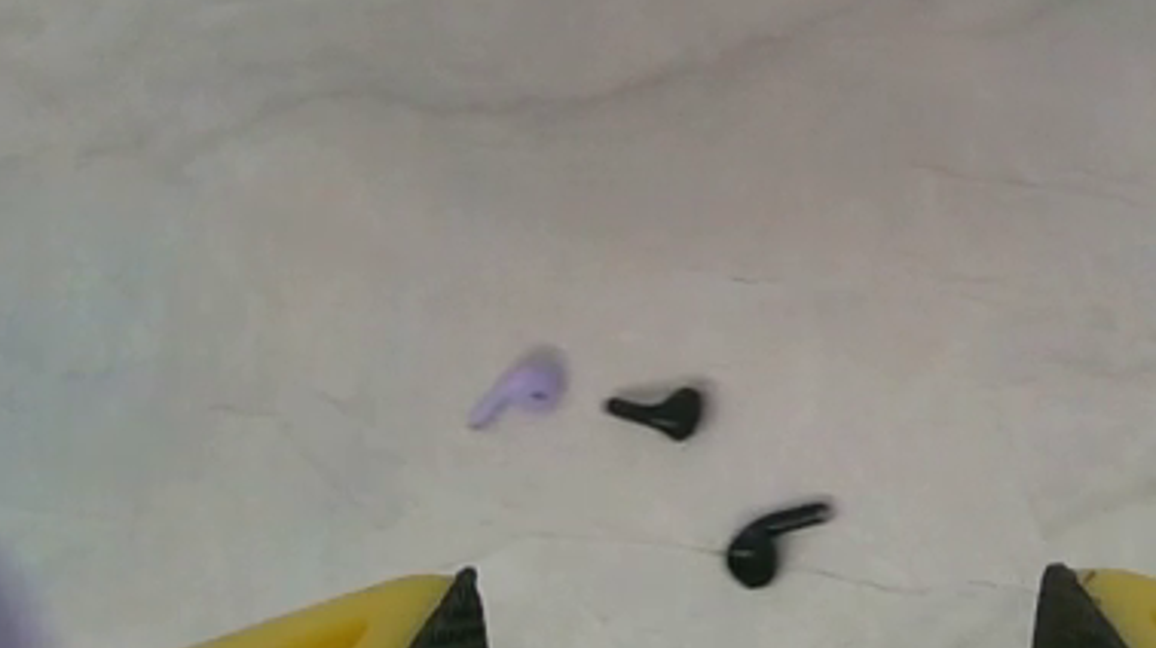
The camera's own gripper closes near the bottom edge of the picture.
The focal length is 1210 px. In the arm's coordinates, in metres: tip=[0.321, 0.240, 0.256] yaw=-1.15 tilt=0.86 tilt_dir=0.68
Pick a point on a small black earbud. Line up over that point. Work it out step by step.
Small black earbud: at (756, 545)
Going straight down, the gripper lands at: (1031, 637)
Error right in the picture ≈ -0.073 m
Error up in the picture ≈ 0.026 m
Picture right, in the arm's axes = (cos(yaw), sin(yaw)) = (cos(-1.15), sin(-1.15)) = (0.408, -0.913)
Picture up, in the arm's axes = (-sin(yaw), cos(yaw)) = (0.913, 0.408)
Move = error right × picture right + error up × picture up = -0.073 × (0.408, -0.913) + 0.026 × (0.913, 0.408) = (-0.006, 0.077) m
Target = tip + move = (0.321, 0.240) + (-0.006, 0.077) = (0.315, 0.317) m
Length of the move = √((-0.006)² + 0.077²) = 0.077 m
Lined up to begin with (within 0.02 m)? 0.077 ≥ 0.02, so no
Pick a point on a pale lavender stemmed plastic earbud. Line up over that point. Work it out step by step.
Pale lavender stemmed plastic earbud: at (530, 383)
Going straight down, the gripper lands at: (1031, 637)
Error right in the picture ≈ -0.148 m
Error up in the picture ≈ 0.077 m
Picture right, in the arm's axes = (cos(yaw), sin(yaw)) = (cos(-1.15), sin(-1.15)) = (0.408, -0.913)
Picture up, in the arm's axes = (-sin(yaw), cos(yaw)) = (0.913, 0.408)
Move = error right × picture right + error up × picture up = -0.148 × (0.408, -0.913) + 0.077 × (0.913, 0.408) = (0.010, 0.167) m
Target = tip + move = (0.321, 0.240) + (0.010, 0.167) = (0.331, 0.407) m
Length of the move = √(0.010² + 0.167²) = 0.167 m
Lined up to begin with (within 0.02 m)? 0.167 ≥ 0.02, so no
